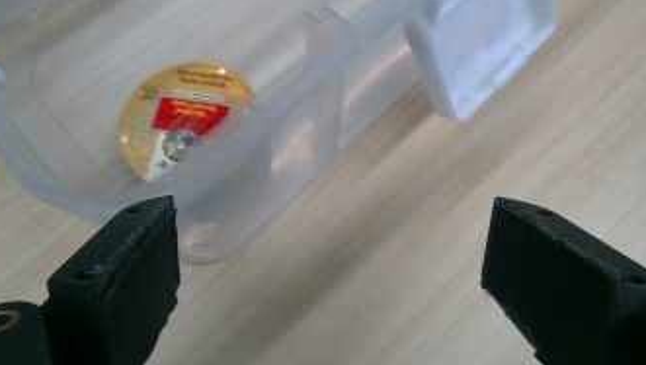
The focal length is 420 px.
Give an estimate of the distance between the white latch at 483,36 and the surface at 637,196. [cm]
About 12.3 cm
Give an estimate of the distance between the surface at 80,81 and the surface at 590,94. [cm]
About 28.6 cm
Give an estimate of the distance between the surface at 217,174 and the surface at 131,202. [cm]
About 4.4 cm
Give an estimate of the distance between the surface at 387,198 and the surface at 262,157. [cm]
About 6.8 cm
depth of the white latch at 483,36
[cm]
About 17.0 cm
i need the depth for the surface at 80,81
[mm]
About 237 mm
